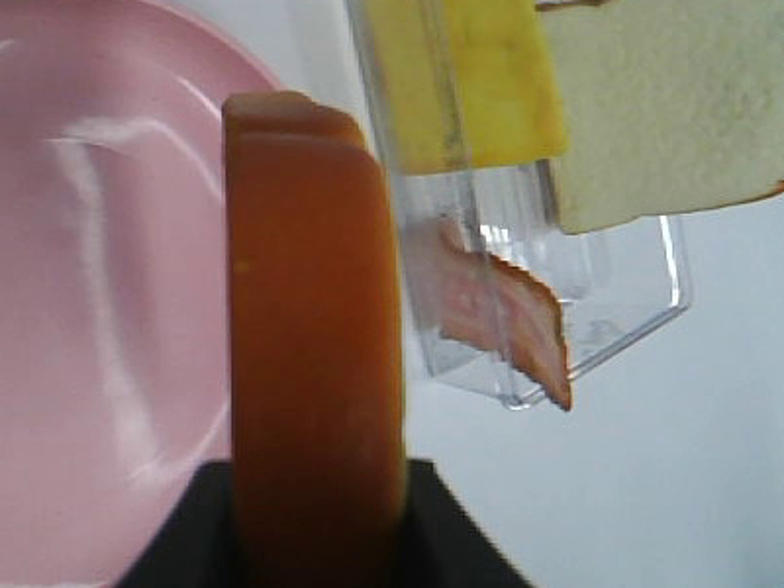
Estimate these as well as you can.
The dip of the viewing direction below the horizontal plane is 47 degrees.
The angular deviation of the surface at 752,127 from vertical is 17 degrees.
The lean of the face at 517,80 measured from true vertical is 9 degrees.
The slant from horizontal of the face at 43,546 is 6 degrees.
